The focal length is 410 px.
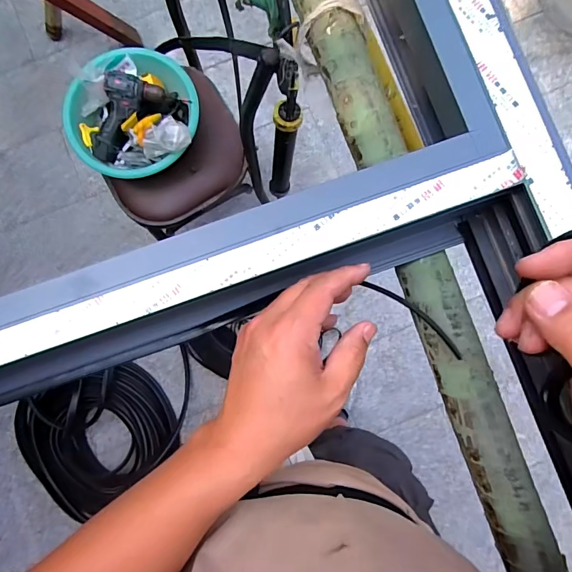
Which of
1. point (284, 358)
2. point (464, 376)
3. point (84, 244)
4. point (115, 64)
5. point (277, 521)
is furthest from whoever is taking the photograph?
point (84, 244)

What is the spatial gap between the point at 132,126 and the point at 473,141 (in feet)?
2.65

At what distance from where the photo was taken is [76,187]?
1.45 meters

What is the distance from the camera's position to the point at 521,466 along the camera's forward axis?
0.38 meters

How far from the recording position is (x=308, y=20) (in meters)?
0.43

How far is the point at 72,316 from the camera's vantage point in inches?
12.20

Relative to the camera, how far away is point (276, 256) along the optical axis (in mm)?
313

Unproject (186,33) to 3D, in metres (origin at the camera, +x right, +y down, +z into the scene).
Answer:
(-0.241, -0.608, 1.007)

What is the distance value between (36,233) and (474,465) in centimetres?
153.7

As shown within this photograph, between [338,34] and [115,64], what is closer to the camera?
[338,34]

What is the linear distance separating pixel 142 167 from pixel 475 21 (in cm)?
81.9

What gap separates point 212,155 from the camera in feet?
3.37

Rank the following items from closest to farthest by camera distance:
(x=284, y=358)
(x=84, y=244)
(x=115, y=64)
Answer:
(x=284, y=358), (x=115, y=64), (x=84, y=244)

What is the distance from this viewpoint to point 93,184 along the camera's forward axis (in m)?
1.46

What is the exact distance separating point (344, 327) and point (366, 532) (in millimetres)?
1172

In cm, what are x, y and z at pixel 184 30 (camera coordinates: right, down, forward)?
(-24.3, -60.9, 99.3)

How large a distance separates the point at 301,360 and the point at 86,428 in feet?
4.32

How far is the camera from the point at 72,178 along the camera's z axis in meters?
1.44

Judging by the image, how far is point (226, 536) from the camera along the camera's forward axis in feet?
1.06

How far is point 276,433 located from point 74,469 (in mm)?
1342

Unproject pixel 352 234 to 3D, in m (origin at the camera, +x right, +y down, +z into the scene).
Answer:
(0.050, -0.038, 0.315)

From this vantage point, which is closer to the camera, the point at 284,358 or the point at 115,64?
the point at 284,358

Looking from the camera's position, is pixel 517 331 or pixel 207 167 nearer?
pixel 517 331
